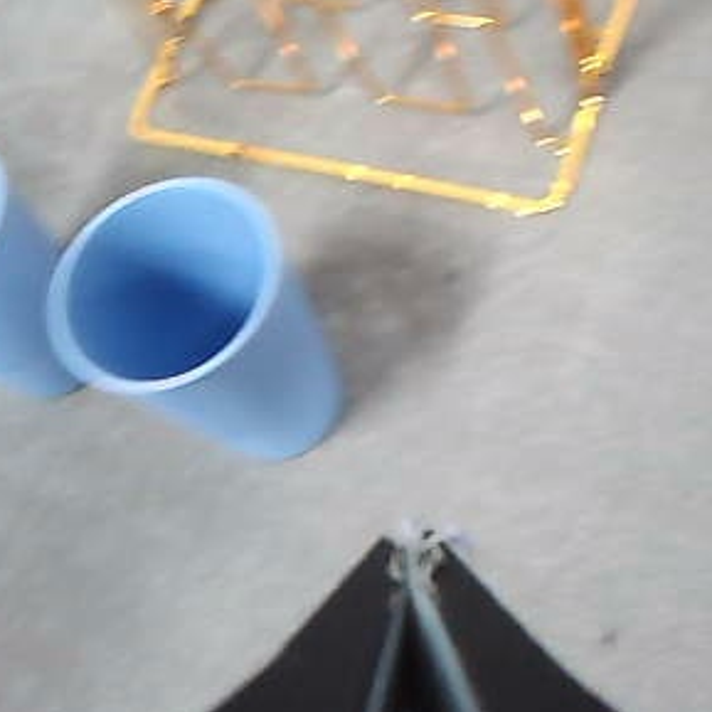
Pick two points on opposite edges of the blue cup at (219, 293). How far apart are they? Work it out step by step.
Physical size ≈ 7.9 cm
Opposite edges: (166, 412), (259, 205)
Apparent size = √((259 − 166)² + (412 − 205)²) = 227 px
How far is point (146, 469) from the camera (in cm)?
47.3
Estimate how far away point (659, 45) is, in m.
0.497
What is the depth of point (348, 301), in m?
0.483
